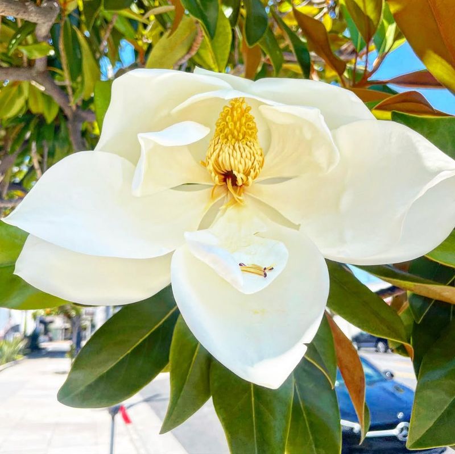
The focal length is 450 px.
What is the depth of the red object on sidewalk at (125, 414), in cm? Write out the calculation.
Edge pixels: (120, 405), (128, 424)
Actual size ~ 15.9 cm
Size in the image = sqrt((128 - 120)**2 + (424 - 405)**2) = 21 px
Depth = focal length * actual size / size in the image = 450 * 15.9 / 21 = 340.7 cm
